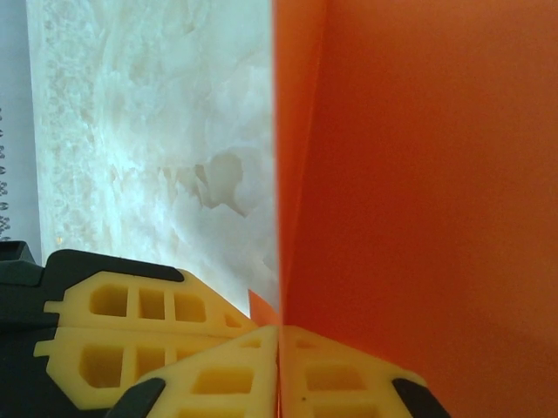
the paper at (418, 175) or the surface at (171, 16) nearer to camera The paper at (418, 175).
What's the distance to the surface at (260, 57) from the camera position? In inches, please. About 5.1 inches.
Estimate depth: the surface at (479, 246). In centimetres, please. About 7.8 centimetres.
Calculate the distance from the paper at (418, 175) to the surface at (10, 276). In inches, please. About 4.2 inches.
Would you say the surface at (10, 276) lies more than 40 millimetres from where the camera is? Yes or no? Yes.
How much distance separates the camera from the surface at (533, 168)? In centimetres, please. About 7.0 centimetres.
